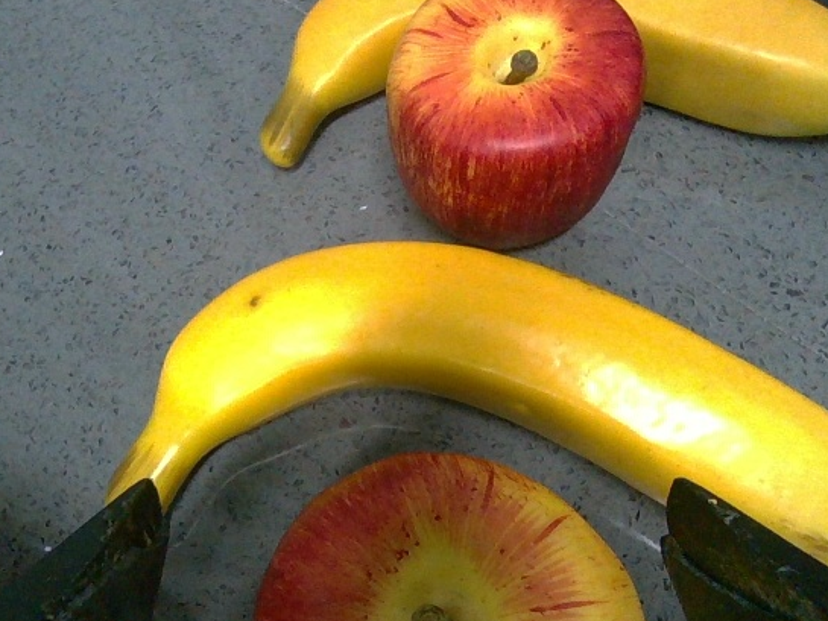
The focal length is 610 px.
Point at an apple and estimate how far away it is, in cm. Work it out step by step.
Location: (436, 586)
Edges: (262, 584), (632, 584)
Span in pixels = 632 - 262 = 370 px
Real span ≈ 6.6 cm
Distance from the camera = focal length · real span / span in pixels = 610 · 6.6 / 370 = 10.9 cm
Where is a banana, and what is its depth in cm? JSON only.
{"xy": [497, 333], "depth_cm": 14.6}
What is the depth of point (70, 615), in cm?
7.0
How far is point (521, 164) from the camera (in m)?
0.148
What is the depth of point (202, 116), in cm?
24.1
